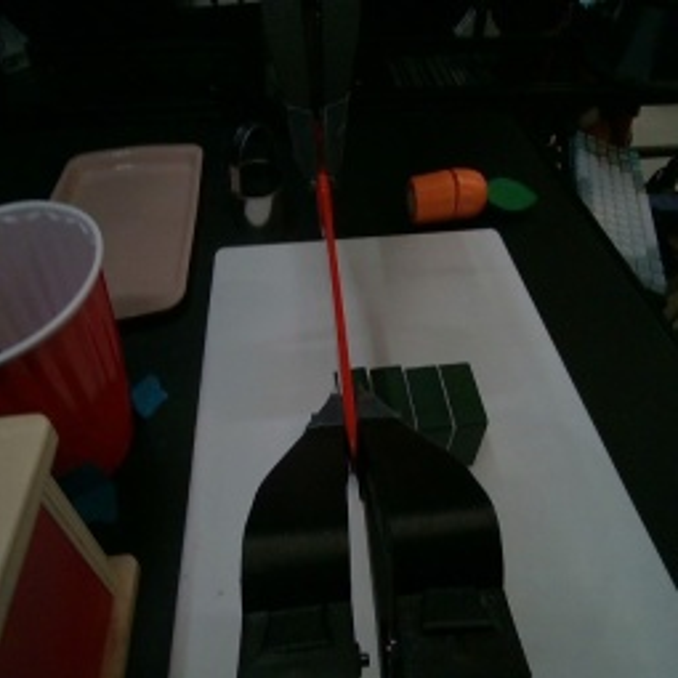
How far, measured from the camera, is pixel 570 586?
0.711 feet

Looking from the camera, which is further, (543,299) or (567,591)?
(543,299)

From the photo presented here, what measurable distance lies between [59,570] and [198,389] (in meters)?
0.133

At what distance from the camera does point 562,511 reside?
23.9 cm

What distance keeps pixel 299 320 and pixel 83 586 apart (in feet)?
0.624

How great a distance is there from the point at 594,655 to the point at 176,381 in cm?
27.6

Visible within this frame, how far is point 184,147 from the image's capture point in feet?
1.505

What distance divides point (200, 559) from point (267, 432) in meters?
0.070

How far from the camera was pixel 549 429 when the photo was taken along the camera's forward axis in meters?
0.271

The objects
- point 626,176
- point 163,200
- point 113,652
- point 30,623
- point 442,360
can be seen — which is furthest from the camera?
point 626,176

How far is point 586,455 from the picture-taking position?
260mm

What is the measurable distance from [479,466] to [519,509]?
0.094 ft

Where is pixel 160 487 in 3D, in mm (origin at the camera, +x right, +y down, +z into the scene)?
(-108, 68, 246)

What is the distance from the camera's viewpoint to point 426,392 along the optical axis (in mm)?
238

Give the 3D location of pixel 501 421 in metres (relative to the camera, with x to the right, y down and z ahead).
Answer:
(0.109, 0.042, 0.274)

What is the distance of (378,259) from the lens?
1.201 feet

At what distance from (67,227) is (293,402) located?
0.155 m

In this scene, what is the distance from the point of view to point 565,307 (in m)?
0.337

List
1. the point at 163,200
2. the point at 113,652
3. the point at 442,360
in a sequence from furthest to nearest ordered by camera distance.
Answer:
the point at 163,200 > the point at 442,360 > the point at 113,652

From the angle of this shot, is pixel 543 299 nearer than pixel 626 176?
Yes

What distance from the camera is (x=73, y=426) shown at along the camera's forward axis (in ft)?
0.687

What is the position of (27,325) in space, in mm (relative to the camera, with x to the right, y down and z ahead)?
(-192, -6, 250)

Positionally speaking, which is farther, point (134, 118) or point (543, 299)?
point (134, 118)
